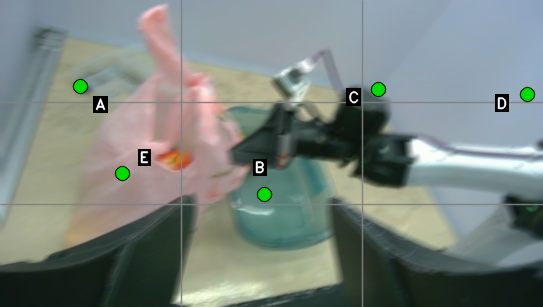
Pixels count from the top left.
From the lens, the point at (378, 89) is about 1.22 metres away.
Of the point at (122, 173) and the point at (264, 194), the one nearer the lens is the point at (122, 173).
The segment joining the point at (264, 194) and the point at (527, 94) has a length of 0.75 metres.
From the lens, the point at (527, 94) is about 0.73 metres away.
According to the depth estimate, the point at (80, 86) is 0.63 metres from the camera.
